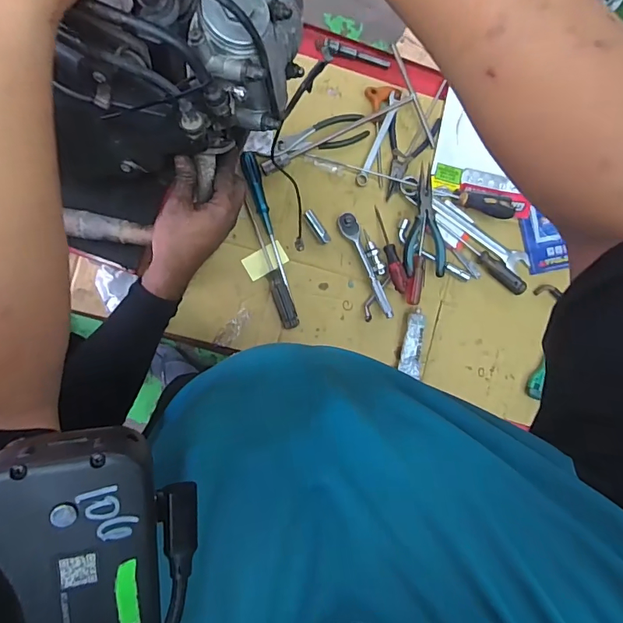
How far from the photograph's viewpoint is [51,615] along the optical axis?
0.435 feet

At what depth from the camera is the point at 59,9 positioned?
0.240 metres

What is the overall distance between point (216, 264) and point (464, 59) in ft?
1.867

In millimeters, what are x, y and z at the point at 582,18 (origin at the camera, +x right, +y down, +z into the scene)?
(136, -148, 222)

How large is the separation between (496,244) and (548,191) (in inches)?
22.53

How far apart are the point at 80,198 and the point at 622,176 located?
53.8cm

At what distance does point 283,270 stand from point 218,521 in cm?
55.9

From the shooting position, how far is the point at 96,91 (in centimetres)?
35.0

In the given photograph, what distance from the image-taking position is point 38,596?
130 mm

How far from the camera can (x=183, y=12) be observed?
1.124ft

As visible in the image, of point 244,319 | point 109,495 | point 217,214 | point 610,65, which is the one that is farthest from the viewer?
point 244,319

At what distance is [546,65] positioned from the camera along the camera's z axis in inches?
8.94

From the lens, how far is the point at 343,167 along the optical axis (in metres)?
0.776

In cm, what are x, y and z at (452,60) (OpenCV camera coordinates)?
(8.2, -14.6, 25.6)

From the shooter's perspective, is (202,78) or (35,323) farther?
(202,78)

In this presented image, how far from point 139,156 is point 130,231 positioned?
4.17 inches

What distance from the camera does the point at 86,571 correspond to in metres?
0.134

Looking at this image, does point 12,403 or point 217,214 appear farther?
point 217,214

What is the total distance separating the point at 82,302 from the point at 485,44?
704 millimetres

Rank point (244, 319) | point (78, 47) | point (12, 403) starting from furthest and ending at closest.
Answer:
point (244, 319), point (78, 47), point (12, 403)

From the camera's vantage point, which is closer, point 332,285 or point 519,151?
point 519,151

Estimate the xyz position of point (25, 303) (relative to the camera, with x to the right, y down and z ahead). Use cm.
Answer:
(-16.5, -0.5, 25.4)

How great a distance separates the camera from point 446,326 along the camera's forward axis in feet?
2.635
